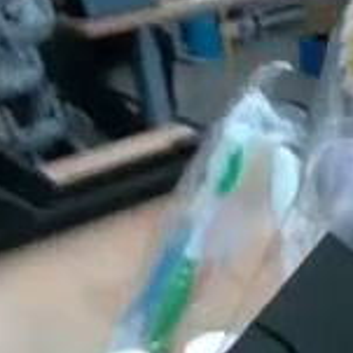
Give the 3D distance separating the spot at (148, 151) and the spot at (50, 15).
1.549 m.

Of the spot at (265, 151) and the spot at (50, 15), which lies nearer to the camera?
The spot at (265, 151).

Where along the depth axis is the spot at (0, 15), counting from the camera?
2.181 m.

depth of the spot at (78, 302)
0.553 m.

Give me the depth of the spot at (141, 61).
2.679 m.

What's the z-distance of the spot at (148, 151) from the camera?
0.807 m.

For this image, determine the depth of the spot at (129, 332).
0.349 m.

